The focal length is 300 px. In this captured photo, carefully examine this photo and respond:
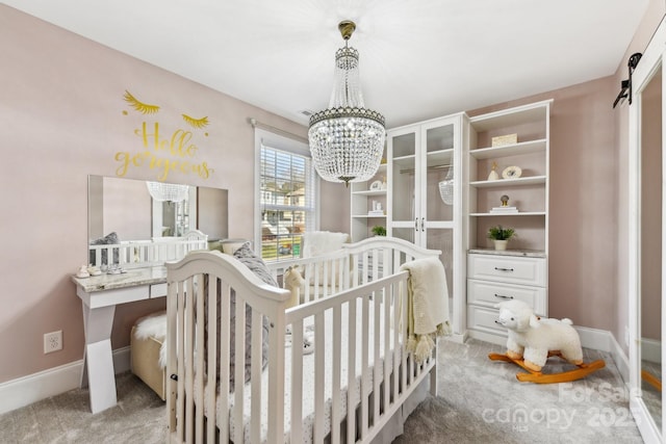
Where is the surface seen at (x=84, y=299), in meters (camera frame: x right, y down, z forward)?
(-1.46, 0.46, 1.76)

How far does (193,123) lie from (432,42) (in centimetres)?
195

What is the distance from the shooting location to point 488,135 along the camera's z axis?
10.3ft

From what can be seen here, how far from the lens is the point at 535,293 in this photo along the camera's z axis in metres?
2.52

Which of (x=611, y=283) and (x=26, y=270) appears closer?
(x=26, y=270)

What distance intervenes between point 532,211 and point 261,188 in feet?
8.85

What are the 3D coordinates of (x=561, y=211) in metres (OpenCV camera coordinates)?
(2.07, -0.09, 2.70)

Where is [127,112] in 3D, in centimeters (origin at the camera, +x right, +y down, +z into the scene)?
(-148, -79, 214)

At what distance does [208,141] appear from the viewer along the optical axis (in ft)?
8.65

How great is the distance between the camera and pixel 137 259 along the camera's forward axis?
221cm

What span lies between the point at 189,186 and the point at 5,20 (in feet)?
4.42

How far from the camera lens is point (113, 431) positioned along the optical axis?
1565 millimetres

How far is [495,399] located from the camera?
1.84 meters

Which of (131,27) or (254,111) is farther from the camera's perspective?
(254,111)

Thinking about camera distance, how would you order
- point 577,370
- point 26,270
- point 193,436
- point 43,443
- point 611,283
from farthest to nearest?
1. point 611,283
2. point 577,370
3. point 26,270
4. point 43,443
5. point 193,436

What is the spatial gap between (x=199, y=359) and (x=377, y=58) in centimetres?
215

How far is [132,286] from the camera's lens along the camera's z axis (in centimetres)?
181

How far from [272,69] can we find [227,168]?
3.23ft

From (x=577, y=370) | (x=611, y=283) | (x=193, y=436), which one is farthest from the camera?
(x=611, y=283)

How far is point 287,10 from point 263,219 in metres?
1.99

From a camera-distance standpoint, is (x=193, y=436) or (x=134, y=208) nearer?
(x=193, y=436)

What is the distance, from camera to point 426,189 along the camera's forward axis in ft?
9.84

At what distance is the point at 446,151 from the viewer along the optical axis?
288cm
